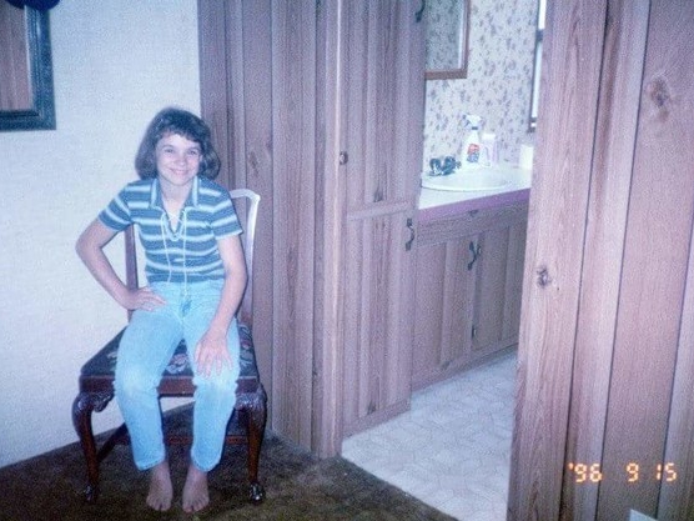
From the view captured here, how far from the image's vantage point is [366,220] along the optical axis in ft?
8.40

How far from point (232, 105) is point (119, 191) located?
1.73 feet

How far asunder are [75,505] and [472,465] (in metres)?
1.41

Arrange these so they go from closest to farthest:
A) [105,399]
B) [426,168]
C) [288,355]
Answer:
[105,399] < [288,355] < [426,168]

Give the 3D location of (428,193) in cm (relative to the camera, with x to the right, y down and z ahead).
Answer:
(37, -31, 317)

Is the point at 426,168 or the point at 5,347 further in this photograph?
the point at 426,168

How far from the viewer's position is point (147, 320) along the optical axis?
228 centimetres

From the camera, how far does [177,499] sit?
2.33m

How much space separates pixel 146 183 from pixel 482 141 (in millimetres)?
2094

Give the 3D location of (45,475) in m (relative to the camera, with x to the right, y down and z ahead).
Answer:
(-1.07, 0.76, 2.46)

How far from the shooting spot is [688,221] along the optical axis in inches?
59.0

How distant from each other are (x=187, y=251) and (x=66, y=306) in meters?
0.57

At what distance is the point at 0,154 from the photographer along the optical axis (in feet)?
7.39

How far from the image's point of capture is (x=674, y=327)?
155 centimetres

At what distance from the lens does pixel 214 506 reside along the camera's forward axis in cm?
229

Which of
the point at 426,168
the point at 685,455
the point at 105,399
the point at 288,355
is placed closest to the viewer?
the point at 685,455

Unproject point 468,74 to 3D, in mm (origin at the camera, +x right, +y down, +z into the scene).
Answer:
(644, -984, 3671)

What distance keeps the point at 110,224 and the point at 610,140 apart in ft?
5.18

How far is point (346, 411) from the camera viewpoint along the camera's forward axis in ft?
9.03

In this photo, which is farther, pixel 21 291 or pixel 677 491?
pixel 21 291

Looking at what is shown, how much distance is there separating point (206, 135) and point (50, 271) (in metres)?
0.75

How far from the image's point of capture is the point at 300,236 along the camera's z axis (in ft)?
8.11
